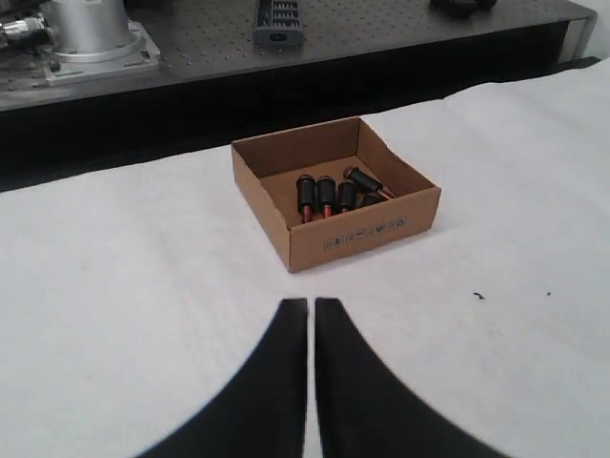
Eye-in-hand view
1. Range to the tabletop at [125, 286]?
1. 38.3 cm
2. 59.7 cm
1
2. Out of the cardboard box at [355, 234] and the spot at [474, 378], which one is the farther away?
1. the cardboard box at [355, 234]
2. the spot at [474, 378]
1
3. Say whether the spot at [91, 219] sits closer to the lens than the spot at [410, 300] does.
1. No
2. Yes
1
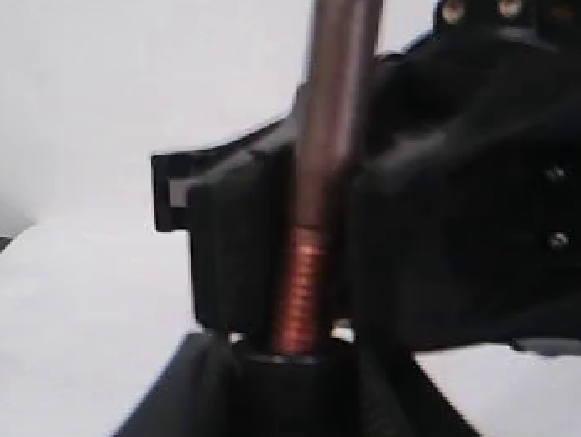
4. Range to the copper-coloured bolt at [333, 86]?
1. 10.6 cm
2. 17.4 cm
1
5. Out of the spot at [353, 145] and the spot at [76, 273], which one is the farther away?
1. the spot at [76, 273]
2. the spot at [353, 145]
1
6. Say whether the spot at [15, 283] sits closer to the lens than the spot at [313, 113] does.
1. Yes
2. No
2
